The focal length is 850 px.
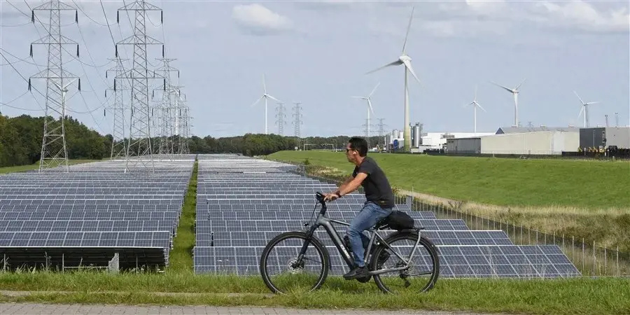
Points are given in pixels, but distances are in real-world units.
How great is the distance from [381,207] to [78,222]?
2639cm

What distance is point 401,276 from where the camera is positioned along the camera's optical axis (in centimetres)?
1281

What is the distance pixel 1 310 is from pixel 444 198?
6924 cm

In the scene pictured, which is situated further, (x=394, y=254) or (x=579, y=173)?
(x=579, y=173)

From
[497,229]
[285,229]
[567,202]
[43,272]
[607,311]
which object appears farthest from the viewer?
[567,202]

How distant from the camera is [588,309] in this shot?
36.9 feet

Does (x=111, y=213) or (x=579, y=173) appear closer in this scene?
(x=111, y=213)

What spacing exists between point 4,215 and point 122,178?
35.5m

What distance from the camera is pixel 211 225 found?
38.6 meters

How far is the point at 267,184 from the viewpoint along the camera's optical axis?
66812 mm

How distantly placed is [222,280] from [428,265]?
3.14 meters

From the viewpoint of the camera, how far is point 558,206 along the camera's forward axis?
64.4m

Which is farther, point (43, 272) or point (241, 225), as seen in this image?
point (241, 225)

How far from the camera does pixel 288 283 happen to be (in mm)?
12461

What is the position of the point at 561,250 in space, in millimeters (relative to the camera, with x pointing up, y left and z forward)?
(-3542, -9326, 32156)

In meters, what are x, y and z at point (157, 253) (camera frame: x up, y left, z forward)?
(-3.48, 5.75, 30.89)

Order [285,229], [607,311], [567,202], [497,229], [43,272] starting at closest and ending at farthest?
[607,311], [43,272], [285,229], [497,229], [567,202]

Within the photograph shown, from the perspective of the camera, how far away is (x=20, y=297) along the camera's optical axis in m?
11.4

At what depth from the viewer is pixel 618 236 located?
47.0 m

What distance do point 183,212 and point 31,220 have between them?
70.1 feet

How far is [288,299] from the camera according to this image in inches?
456

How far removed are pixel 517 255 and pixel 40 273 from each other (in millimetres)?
20442

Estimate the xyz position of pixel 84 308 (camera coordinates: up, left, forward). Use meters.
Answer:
(-1.95, 2.98, 10.97)
